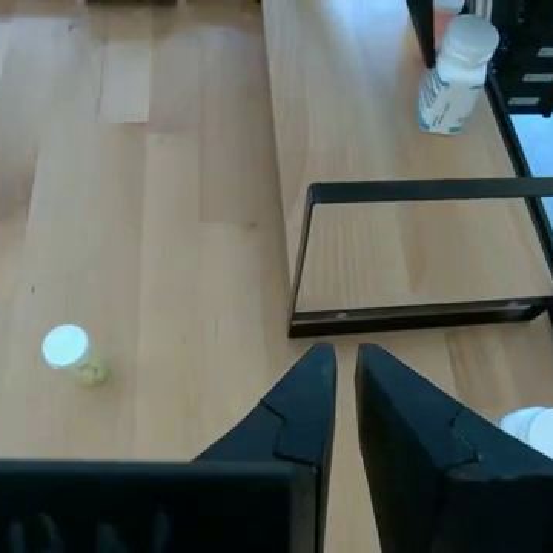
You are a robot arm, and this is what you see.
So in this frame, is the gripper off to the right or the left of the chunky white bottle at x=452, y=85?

Left.

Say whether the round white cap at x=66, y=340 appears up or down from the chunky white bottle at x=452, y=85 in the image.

Down.

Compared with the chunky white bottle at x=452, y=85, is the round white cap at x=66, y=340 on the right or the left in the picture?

Left.

